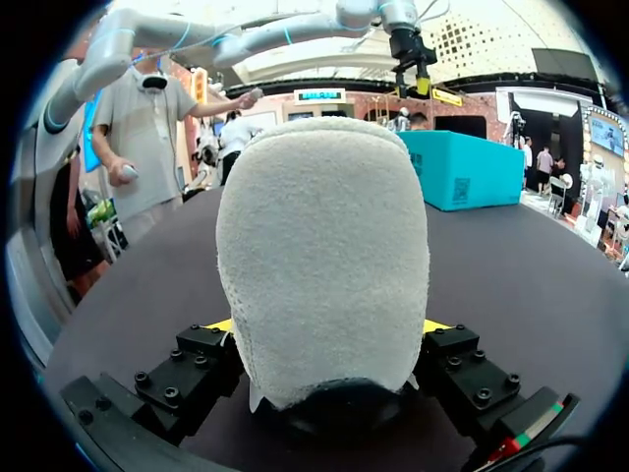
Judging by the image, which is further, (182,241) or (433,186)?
(433,186)

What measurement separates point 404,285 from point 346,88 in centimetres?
715.0

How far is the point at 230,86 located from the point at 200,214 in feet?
23.38

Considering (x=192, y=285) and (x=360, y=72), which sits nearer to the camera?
(x=192, y=285)

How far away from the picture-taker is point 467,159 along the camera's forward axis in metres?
0.28

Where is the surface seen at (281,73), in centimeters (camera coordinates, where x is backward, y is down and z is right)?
(-474.3, -524.1, -146.0)

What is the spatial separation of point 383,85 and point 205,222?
725.3 cm

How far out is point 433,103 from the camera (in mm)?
4551

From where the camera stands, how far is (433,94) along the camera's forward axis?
13.638 feet

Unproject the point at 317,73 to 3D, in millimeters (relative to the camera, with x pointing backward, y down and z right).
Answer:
(-4882, -5255, -331)

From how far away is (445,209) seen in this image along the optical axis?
32.2cm

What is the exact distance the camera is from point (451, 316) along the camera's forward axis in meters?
0.13

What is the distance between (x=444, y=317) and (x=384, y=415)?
0.373 feet

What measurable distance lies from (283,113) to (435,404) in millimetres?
6924

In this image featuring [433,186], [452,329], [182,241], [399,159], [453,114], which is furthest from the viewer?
[453,114]

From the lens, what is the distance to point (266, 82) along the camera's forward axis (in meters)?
4.93

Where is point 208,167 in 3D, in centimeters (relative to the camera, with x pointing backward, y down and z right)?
(-338.9, -145.4, -234.5)

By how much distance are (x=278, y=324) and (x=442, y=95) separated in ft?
21.77

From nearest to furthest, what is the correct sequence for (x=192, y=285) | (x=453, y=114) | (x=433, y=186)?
(x=192, y=285), (x=433, y=186), (x=453, y=114)

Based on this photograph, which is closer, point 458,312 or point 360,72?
point 458,312

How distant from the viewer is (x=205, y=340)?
0.06 meters

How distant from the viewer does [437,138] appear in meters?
0.29

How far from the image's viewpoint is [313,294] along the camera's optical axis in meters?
0.05
